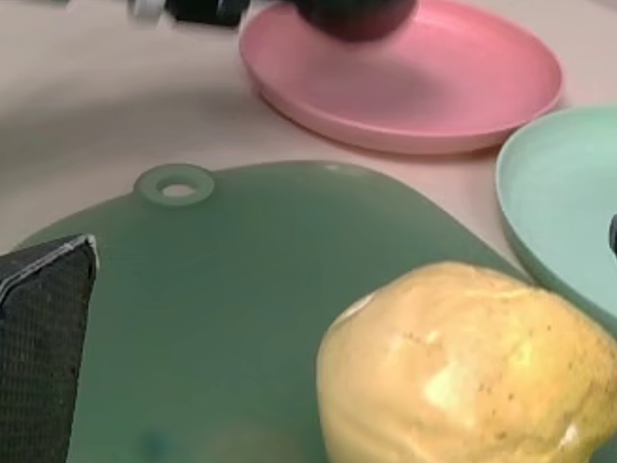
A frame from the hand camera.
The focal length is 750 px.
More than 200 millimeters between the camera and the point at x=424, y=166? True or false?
True
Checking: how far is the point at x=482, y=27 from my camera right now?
Roughly 49.2 centimeters
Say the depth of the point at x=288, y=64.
Roughly 45.8 centimeters
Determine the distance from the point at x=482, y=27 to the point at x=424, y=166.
Roughly 15.8 centimeters
